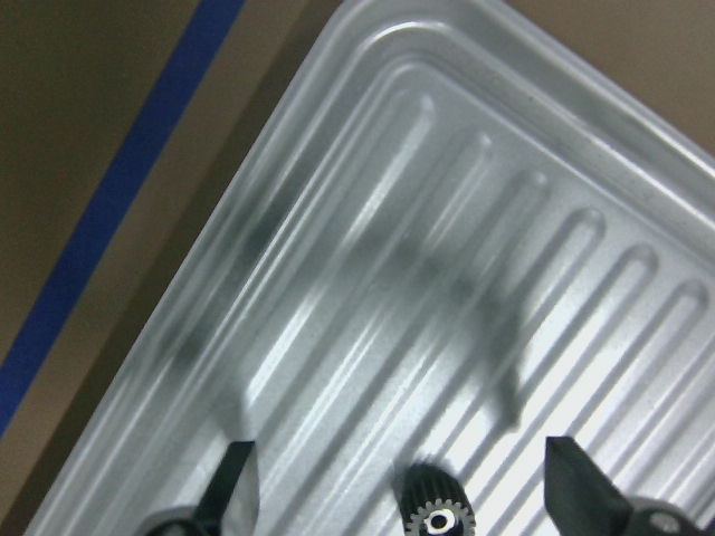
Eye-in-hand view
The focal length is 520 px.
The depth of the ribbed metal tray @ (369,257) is 6 inches.
